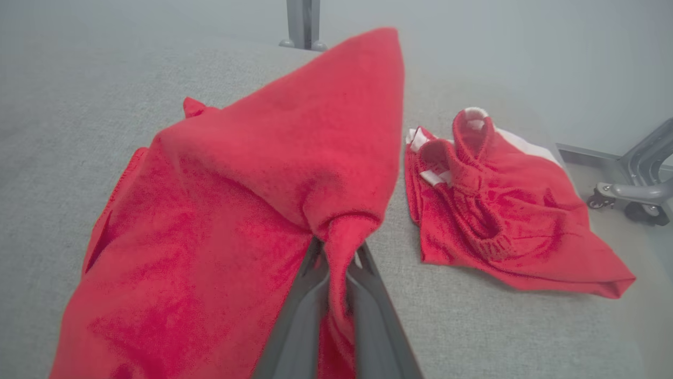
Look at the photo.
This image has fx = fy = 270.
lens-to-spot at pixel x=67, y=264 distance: 17.5 centimeters
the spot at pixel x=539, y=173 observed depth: 23.0 centimeters
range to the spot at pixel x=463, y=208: 19.8 centimeters
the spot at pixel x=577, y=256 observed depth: 18.0 centimeters
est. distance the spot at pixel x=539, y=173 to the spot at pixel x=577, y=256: 7.8 centimeters
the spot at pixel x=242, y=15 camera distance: 62.7 centimeters
